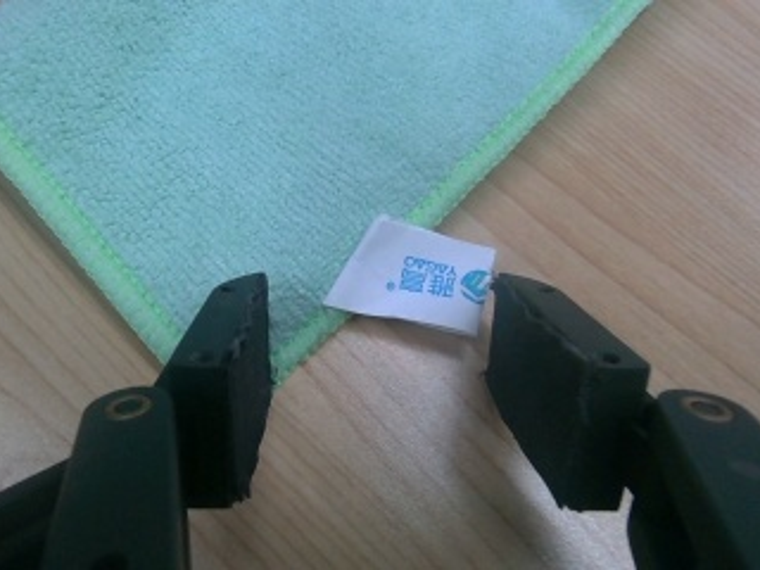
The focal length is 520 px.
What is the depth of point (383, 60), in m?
0.139
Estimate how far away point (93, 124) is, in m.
0.133
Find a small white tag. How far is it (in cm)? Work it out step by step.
Pixel: (416, 276)
Opposite edges: (401, 317), (422, 231)
Size in the image = √((422 - 401)² + (317 - 231)²) = 89 px
Real size ≈ 1.9 cm
Depth = focal length × real size / size in the image = 520 × 1.9 / 89 = 11.1 cm
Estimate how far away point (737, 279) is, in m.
0.117
